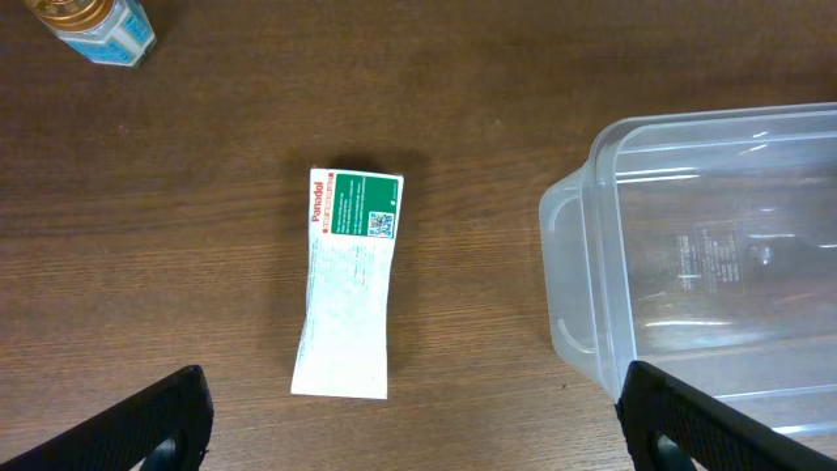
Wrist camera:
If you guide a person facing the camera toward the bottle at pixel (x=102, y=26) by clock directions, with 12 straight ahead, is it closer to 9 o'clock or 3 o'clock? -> 3 o'clock
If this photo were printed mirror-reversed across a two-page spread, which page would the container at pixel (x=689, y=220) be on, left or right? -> Left
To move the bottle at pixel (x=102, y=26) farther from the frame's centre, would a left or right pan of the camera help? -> Right
